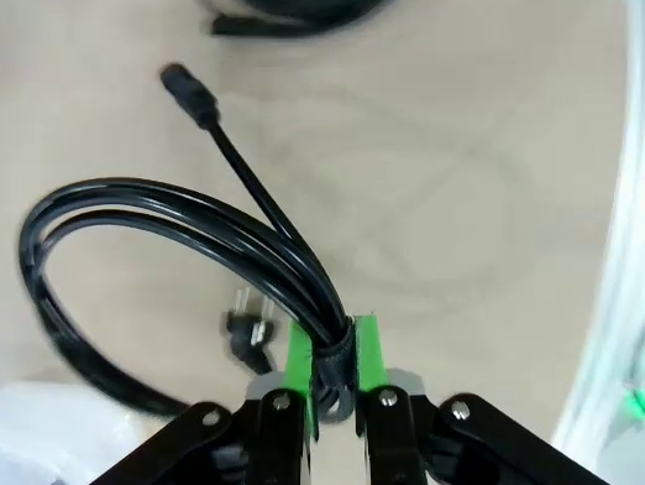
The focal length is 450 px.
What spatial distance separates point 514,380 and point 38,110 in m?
0.408

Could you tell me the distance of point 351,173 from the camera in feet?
0.877

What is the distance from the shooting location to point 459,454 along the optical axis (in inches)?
3.80

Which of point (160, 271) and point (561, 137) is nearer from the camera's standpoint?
point (561, 137)

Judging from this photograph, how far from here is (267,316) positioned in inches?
11.98

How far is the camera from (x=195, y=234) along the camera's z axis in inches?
5.46

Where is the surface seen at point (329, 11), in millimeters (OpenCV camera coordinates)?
(3, -128, 226)

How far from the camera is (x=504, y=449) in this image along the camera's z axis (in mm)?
87

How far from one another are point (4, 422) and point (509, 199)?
40.2cm

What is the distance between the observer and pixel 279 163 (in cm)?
27.1

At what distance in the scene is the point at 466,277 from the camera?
279mm

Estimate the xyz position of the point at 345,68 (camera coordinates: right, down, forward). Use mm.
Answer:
(13, -101, 247)

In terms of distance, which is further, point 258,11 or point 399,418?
point 258,11

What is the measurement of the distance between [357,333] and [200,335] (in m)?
0.211

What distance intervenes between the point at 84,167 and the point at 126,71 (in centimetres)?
7.7

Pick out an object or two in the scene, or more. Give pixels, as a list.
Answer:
- coiled black cable (177,260)

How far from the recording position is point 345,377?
0.485ft

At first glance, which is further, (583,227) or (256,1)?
(583,227)
